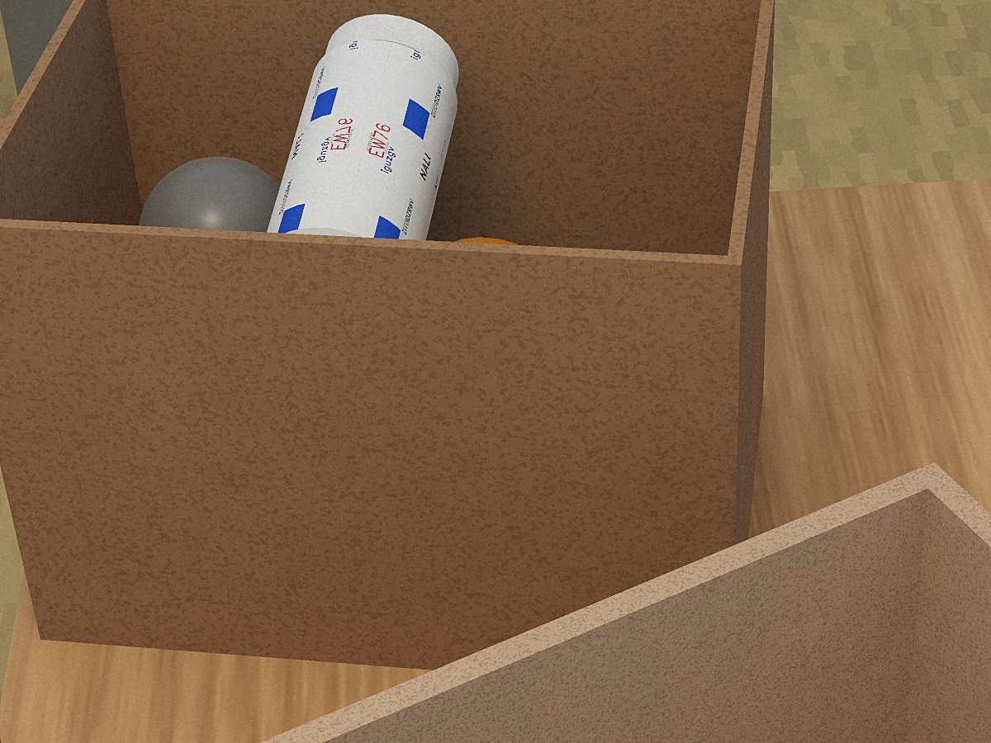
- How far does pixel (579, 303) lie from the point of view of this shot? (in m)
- around 0.874 metres
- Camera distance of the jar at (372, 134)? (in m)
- around 0.942 metres
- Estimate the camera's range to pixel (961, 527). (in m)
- around 0.816 metres
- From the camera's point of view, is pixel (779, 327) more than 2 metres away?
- no
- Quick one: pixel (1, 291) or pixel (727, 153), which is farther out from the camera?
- pixel (727, 153)
